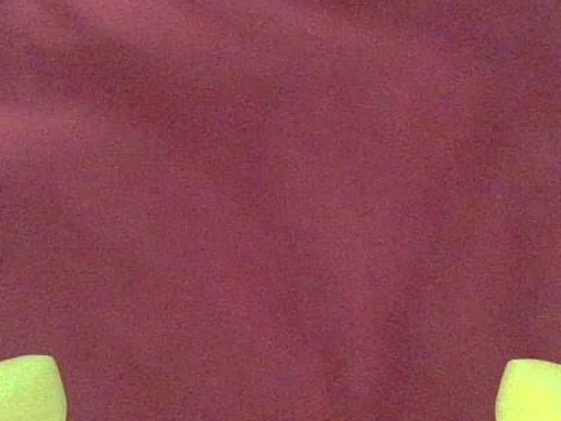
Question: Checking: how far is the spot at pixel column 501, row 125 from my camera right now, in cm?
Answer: 17.2 cm

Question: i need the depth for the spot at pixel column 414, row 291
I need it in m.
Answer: 0.166 m

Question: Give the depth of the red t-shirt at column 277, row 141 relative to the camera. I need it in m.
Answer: 0.169 m

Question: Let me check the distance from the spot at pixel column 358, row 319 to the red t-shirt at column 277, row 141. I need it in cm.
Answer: 6.1 cm

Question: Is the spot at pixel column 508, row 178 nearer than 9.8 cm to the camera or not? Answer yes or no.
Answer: no

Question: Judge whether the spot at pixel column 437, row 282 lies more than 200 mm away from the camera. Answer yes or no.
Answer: no

